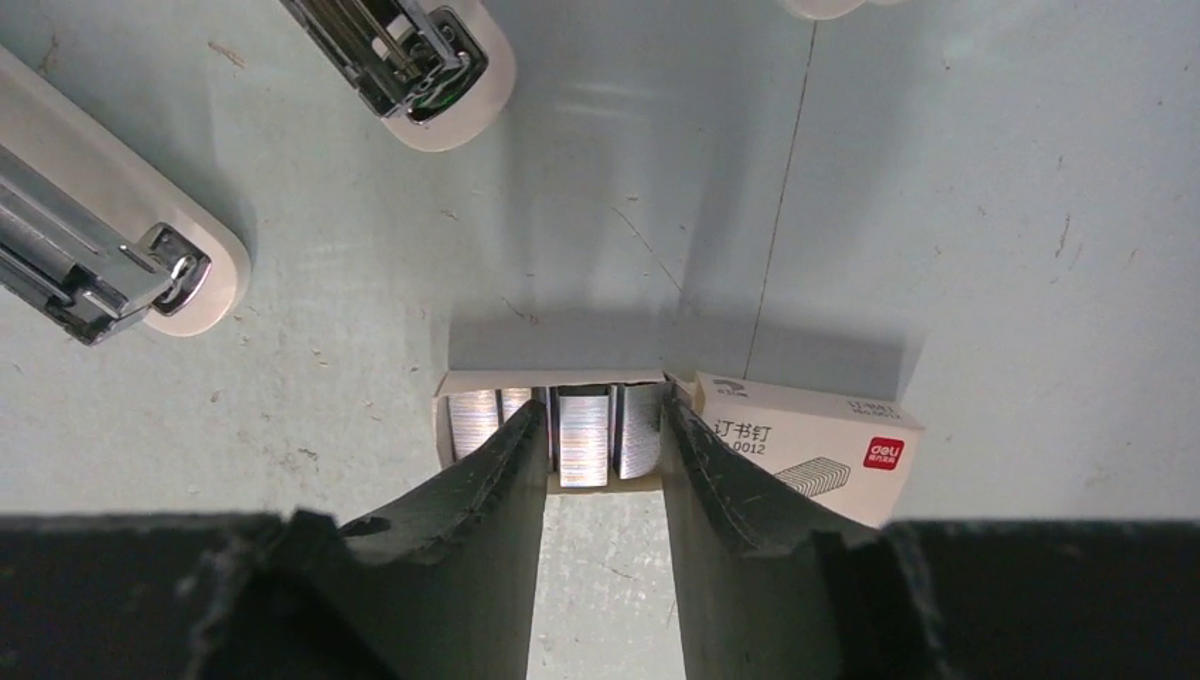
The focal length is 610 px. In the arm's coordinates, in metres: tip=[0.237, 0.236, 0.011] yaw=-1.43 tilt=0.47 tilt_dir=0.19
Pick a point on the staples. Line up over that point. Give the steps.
Staples: pixel (583, 442)
Where the gripper would land: (602, 414)
Gap right in the image ≈ -0.005 m
Gap up in the image ≈ -0.006 m
Image right, in the arm's axes = (cos(yaw), sin(yaw)) = (cos(-1.43), sin(-1.43)) = (0.140, -0.990)
Image up, in the arm's axes = (-sin(yaw), cos(yaw)) = (0.990, 0.140)
Move = gap right * image right + gap up * image up = -0.005 * (0.140, -0.990) + (-0.006) * (0.990, 0.140) = (-0.007, 0.004) m
New position = tip + move = (0.237, 0.236) + (-0.007, 0.004) = (0.230, 0.240) m
Length of the move = sqrt((-0.007)^2 + 0.004^2) = 0.008 m
Lined up before moving (within 0.02 m)? 0.008 < 0.02, so yes
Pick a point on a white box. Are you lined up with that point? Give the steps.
White box: pixel (807, 451)
Where the gripper would land: (602, 414)
Gap right in the image ≈ 0.050 m
Gap up in the image ≈ -0.009 m
Image right, in the arm's axes = (cos(yaw), sin(yaw)) = (cos(-1.43), sin(-1.43)) = (0.140, -0.990)
Image up, in the arm's axes = (-sin(yaw), cos(yaw)) = (0.990, 0.140)
Move = gap right * image right + gap up * image up = 0.050 * (0.140, -0.990) + (-0.009) * (0.990, 0.140) = (-0.002, -0.051) m
New position = tip + move = (0.237, 0.236) + (-0.002, -0.051) = (0.235, 0.185) m
Length of the move = sqrt((-0.002)^2 + (-0.051)^2) = 0.051 m
Lined up (within 0.02 m)? 0.051 >= 0.02, so no
